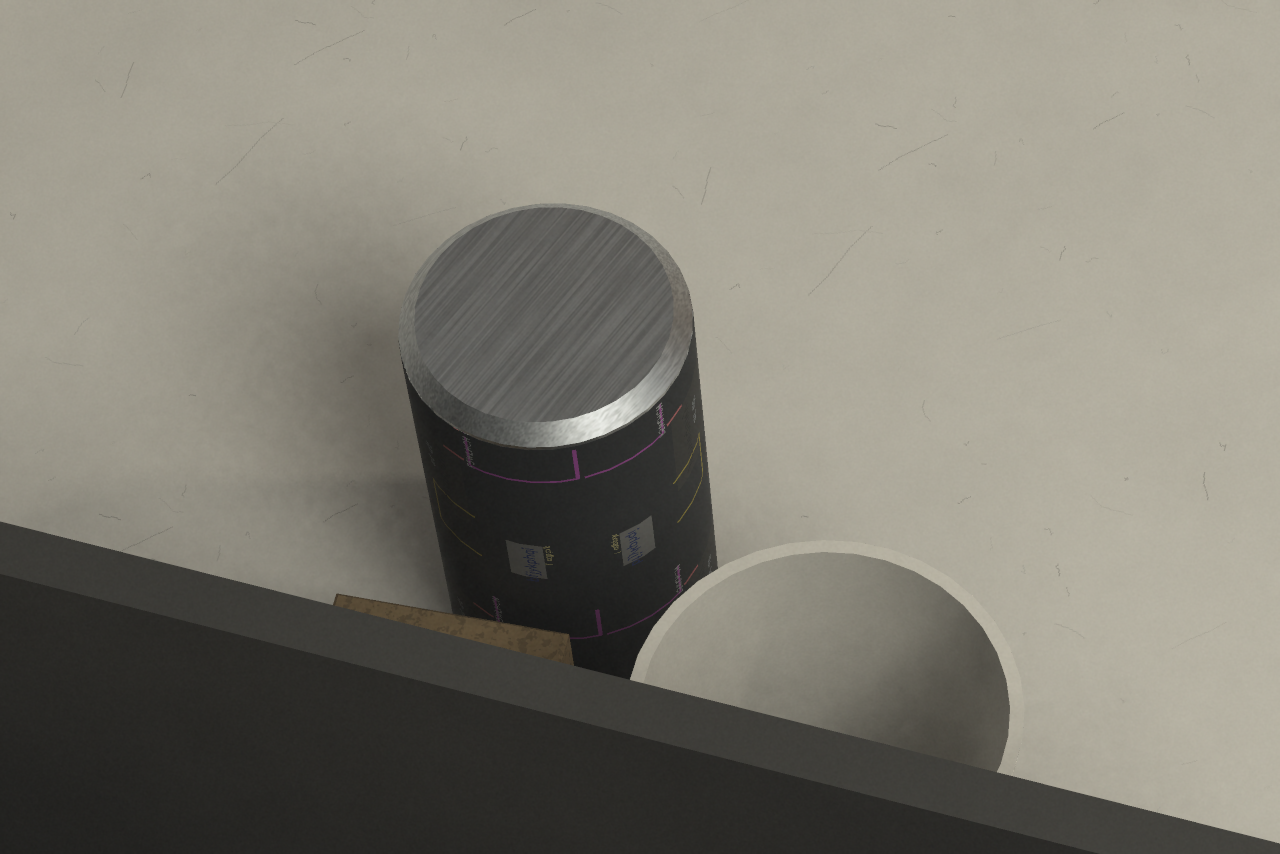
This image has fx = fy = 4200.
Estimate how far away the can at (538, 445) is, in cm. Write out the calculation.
Real size ≈ 6.5 cm
Edges: (421, 457), (704, 430)
Apparent size = √((704 − 421)² + (457 − 430)²) = 284 px
Distance = focal length × real size / apparent size = 4200 × 6.5 / 284 = 96.1 cm
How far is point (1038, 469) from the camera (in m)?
1.05
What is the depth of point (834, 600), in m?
0.92
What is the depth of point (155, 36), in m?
1.14
